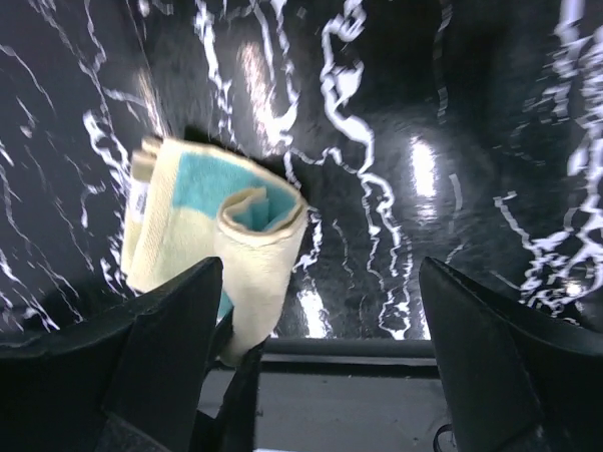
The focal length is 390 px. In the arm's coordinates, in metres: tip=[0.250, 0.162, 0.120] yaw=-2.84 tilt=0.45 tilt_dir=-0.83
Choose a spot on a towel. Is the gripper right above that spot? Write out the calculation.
Towel: at (190, 222)
Spot straight below the gripper: (357, 168)
Error right in the picture ≈ -0.112 m
Error up in the picture ≈ -0.041 m
Picture right, in the arm's axes = (cos(yaw), sin(yaw)) = (cos(-2.84), sin(-2.84)) = (-0.955, -0.297)
Picture up, in the arm's axes = (-sin(yaw), cos(yaw)) = (0.297, -0.955)
Move = error right × picture right + error up × picture up = -0.112 × (-0.955, -0.297) + (-0.041) × (0.297, -0.955) = (0.095, 0.072) m
New position = tip + move = (0.250, 0.162) + (0.095, 0.072) = (0.345, 0.234) m
Length of the move = √(0.095² + 0.072²) = 0.119 m
Lined up (within 0.02 m)? 0.119 ≥ 0.02, so no
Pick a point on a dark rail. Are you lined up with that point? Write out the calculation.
Dark rail: at (401, 348)
Spot straight below the gripper: (357, 168)
Error right in the picture ≈ 0.038 m
Error up in the picture ≈ -0.154 m
Picture right, in the arm's axes = (cos(yaw), sin(yaw)) = (cos(-2.84), sin(-2.84)) = (-0.955, -0.297)
Picture up, in the arm's axes = (-sin(yaw), cos(yaw)) = (0.297, -0.955)
Move = error right × picture right + error up × picture up = 0.038 × (-0.955, -0.297) + (-0.154) × (0.297, -0.955) = (-0.082, 0.136) m
New position = tip + move = (0.250, 0.162) + (-0.082, 0.136) = (0.168, 0.298) m
Length of the move = √((-0.082)² + 0.136²) = 0.159 m
Lined up (within 0.02 m)? 0.159 ≥ 0.02, so no
